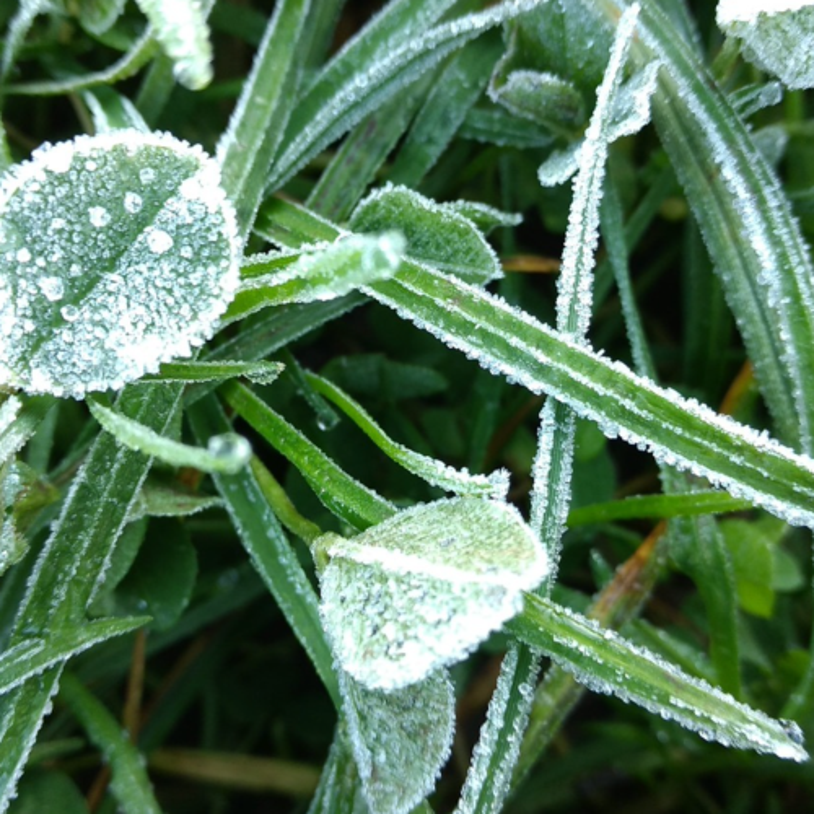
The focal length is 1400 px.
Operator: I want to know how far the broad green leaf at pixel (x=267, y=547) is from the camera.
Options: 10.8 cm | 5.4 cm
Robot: 10.8 cm
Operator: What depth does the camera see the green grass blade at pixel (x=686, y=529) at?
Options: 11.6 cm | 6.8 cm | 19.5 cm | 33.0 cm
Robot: 11.6 cm
